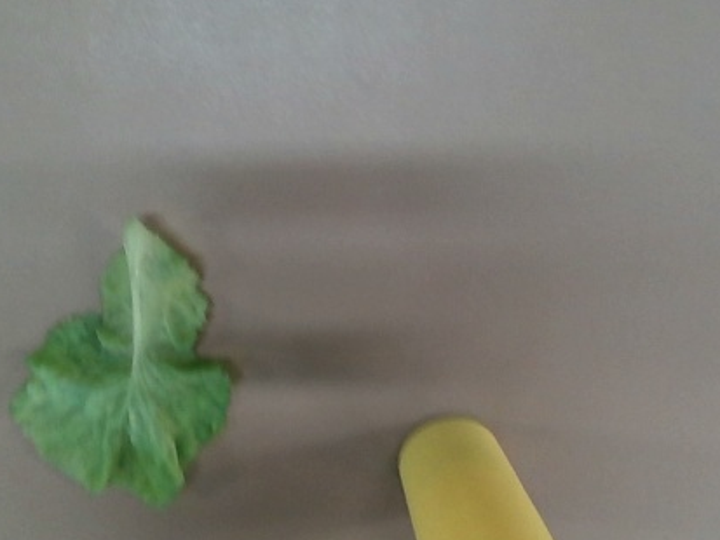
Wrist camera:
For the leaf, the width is 112 mm.
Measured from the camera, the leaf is 385 mm away.
